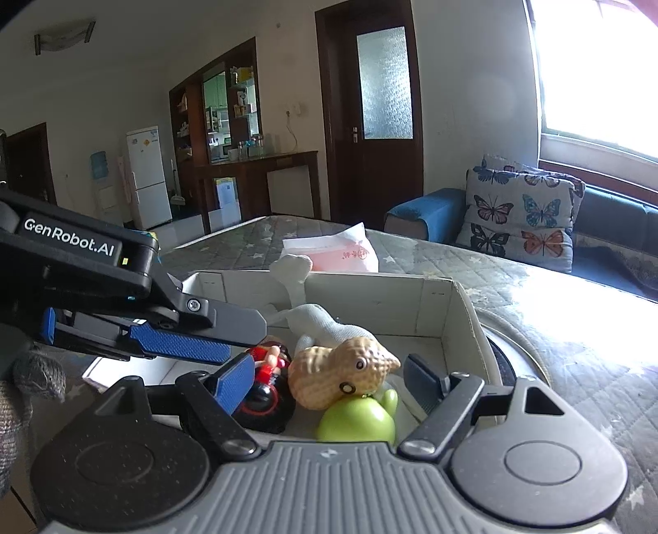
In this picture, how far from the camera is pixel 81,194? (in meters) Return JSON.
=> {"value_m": 3.07}
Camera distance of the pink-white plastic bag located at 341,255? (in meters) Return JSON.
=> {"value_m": 0.37}
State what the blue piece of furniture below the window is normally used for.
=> sitting on
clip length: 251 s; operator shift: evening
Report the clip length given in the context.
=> 251 s
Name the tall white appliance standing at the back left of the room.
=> a refrigerator
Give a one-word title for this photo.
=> Toys
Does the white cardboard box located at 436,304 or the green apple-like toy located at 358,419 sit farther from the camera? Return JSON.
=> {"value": "white cardboard box"}
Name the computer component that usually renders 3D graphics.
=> the graphics card (GPU)
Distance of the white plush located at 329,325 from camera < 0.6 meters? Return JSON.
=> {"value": true}
